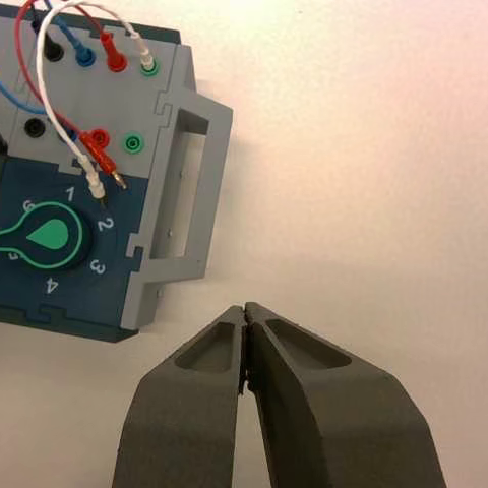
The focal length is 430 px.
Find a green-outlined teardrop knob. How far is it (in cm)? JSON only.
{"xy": [46, 239], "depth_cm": 26.2}
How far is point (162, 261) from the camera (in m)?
0.281
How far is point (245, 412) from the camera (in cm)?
35.4
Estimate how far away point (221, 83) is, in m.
0.388
